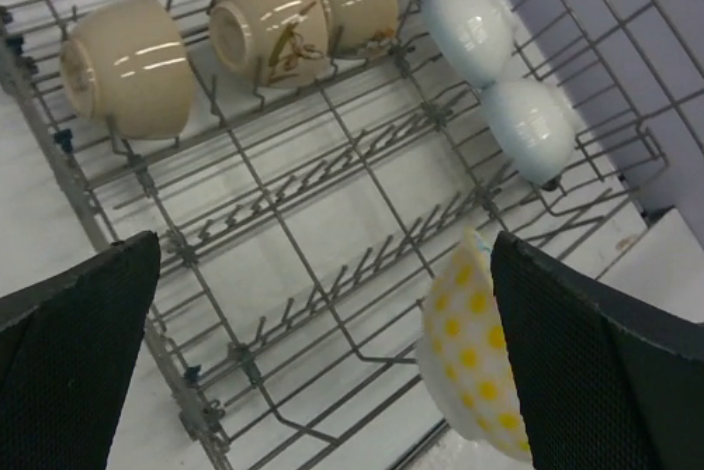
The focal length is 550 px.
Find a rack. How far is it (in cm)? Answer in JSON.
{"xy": [307, 208], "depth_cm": 54.3}
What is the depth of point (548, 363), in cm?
10.8
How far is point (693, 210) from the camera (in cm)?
73.2
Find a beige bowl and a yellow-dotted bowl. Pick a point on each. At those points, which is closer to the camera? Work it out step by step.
Beige bowl: at (122, 58), depth ≈ 39.1 cm
Yellow-dotted bowl: at (467, 372), depth ≈ 22.9 cm
Comparison: 22.9 < 39.1
Closer: yellow-dotted bowl
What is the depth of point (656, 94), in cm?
70.1
